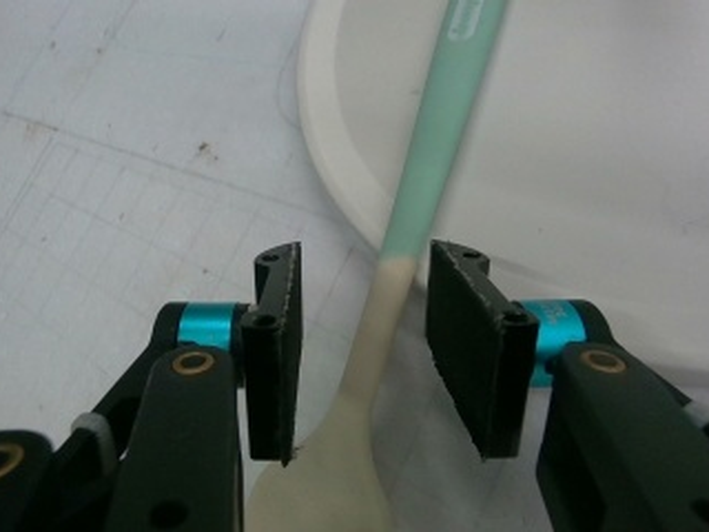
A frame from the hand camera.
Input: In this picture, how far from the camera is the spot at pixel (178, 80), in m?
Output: 0.20 m
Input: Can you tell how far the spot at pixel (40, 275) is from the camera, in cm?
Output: 19 cm
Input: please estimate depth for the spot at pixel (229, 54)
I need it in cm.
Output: 19 cm
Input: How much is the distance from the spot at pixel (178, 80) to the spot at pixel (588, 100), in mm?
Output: 161 mm
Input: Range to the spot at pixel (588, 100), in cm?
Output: 12 cm
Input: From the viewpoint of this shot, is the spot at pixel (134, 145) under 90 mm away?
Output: No
